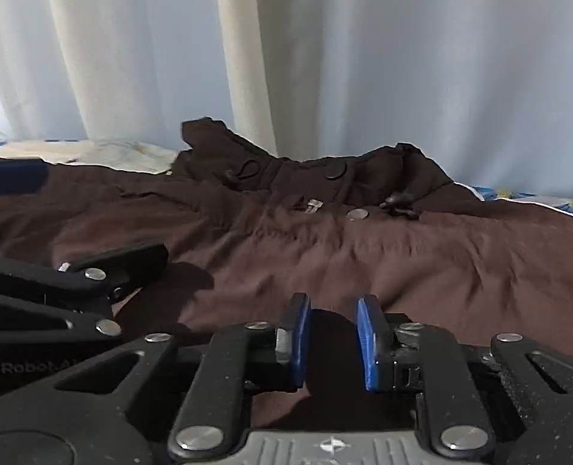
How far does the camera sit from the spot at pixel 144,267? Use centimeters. 20.9cm or so.
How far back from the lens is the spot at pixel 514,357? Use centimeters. The depth is 7.5cm.
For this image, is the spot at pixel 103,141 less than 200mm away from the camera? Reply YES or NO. NO.
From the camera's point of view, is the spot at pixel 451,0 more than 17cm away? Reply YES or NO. YES.
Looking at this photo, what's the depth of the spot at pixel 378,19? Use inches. Approximately 14.9in.
